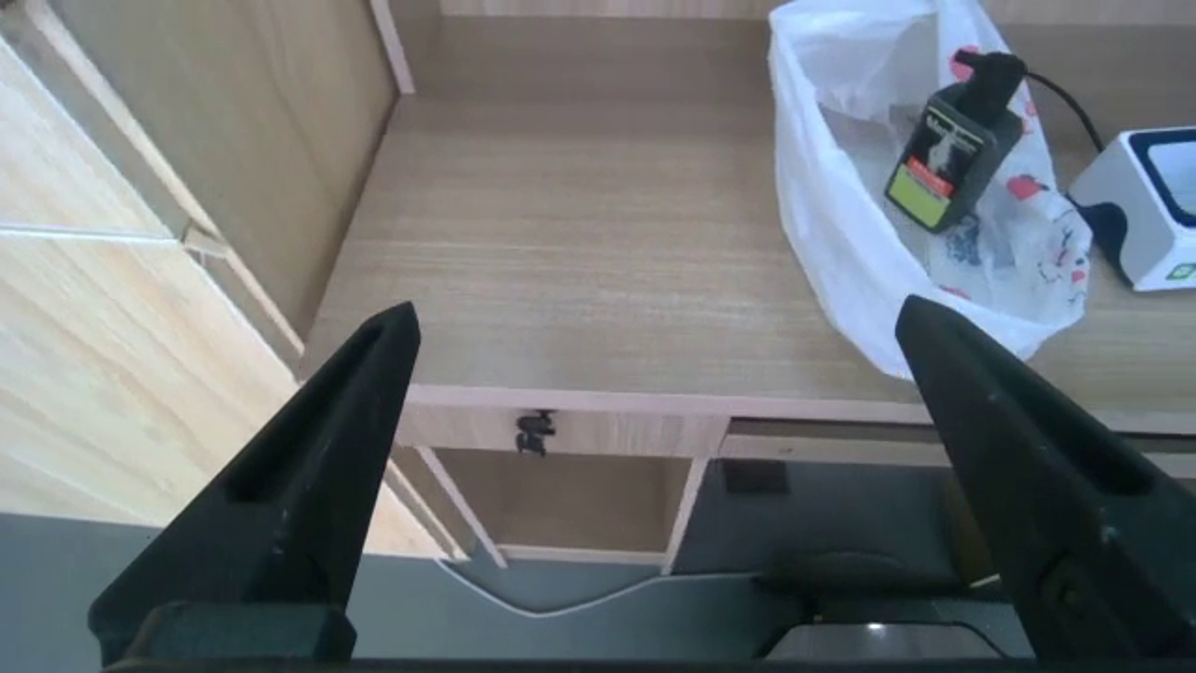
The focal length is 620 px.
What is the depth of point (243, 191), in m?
0.382
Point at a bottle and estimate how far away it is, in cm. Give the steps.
Location: (965, 137)
Endpoints: (914, 219), (1012, 56)
Span in pixels = √((1012 − 914)² + (219 − 56)²) = 190 px
True span ≈ 12.8 cm
Depth = focal length × true span / span in pixels = 620 × 12.8 / 190 = 41.8 cm
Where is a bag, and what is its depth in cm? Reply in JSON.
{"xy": [862, 55], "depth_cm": 50.4}
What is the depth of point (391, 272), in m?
0.466
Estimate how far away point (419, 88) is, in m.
0.588
